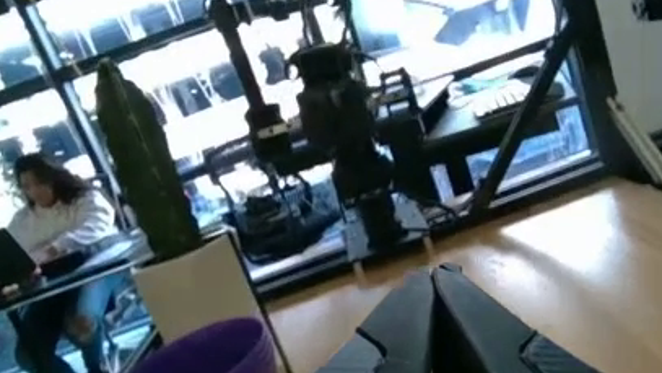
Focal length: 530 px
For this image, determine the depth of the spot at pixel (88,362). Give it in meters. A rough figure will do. I'd say 2.50 m.
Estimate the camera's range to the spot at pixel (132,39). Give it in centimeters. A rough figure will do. 310 cm or so.
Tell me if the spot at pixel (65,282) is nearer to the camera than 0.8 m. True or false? false
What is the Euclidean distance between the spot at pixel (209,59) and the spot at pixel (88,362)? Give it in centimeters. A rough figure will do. Around 174 cm.
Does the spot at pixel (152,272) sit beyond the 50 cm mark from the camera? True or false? true
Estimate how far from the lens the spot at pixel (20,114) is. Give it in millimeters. The spot at pixel (20,114) sits about 3196 mm away.
